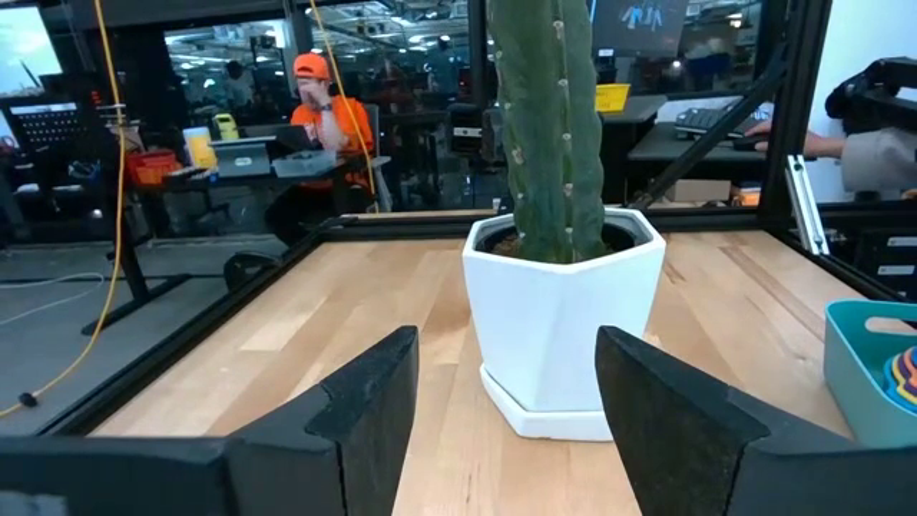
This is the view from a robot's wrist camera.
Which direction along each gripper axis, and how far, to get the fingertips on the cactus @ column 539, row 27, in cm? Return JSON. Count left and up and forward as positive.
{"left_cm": -3.4, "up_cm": 9.3, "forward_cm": 20.5}
